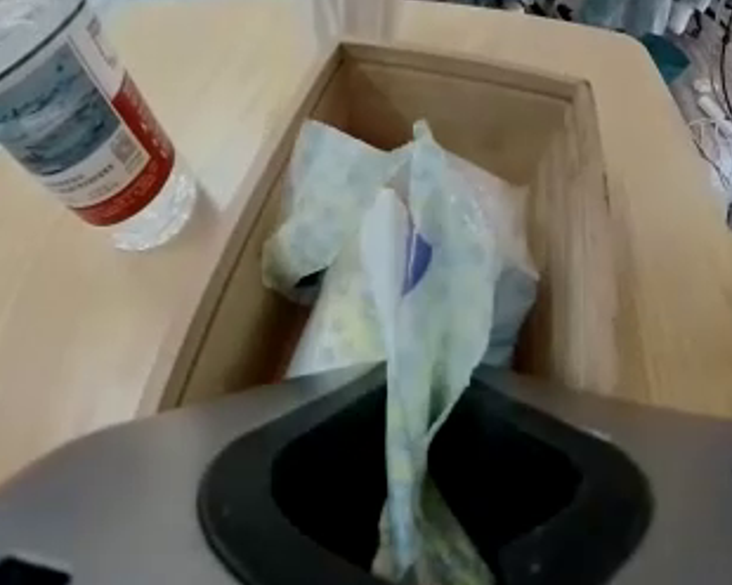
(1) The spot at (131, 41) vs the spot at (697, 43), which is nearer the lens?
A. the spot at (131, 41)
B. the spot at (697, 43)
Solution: A.
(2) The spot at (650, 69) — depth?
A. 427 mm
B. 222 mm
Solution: B.
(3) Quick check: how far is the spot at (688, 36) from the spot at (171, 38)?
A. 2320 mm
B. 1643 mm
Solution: A.
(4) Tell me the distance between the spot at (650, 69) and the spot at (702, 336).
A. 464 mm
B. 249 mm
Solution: B.
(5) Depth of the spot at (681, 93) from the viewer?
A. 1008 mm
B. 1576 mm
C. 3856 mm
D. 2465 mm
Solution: A.
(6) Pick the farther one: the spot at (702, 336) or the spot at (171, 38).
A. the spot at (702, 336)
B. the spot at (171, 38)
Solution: B.
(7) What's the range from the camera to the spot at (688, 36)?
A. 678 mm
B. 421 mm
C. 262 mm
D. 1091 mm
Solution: D.
